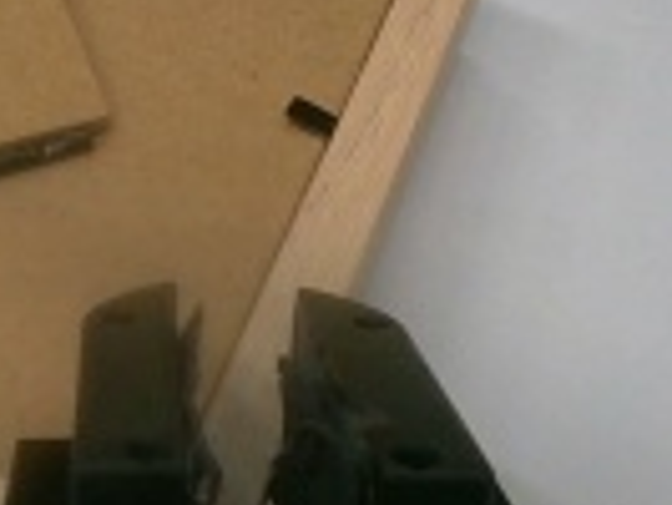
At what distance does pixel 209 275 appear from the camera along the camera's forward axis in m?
0.120

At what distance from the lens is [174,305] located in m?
0.105

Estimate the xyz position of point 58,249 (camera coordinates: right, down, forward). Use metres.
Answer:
(-0.031, 0.000, 0.121)

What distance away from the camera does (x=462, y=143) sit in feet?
0.593

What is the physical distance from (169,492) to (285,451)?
2.3cm

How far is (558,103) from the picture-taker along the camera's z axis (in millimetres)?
188

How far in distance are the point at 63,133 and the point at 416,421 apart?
0.226 feet

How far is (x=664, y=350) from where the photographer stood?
0.162 m

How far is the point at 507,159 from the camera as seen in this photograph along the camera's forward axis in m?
0.180

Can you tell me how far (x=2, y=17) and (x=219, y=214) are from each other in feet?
0.148

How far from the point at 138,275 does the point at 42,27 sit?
0.144ft

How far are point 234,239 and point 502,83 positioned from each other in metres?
0.080

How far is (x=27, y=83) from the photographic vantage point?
0.442ft

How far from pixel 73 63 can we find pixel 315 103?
0.031 m

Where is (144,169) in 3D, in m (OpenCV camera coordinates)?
(-0.023, -0.010, 0.132)

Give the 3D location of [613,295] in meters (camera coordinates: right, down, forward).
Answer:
(0.038, 0.007, 0.166)

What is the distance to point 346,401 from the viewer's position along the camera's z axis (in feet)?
0.275

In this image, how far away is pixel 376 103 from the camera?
137 mm
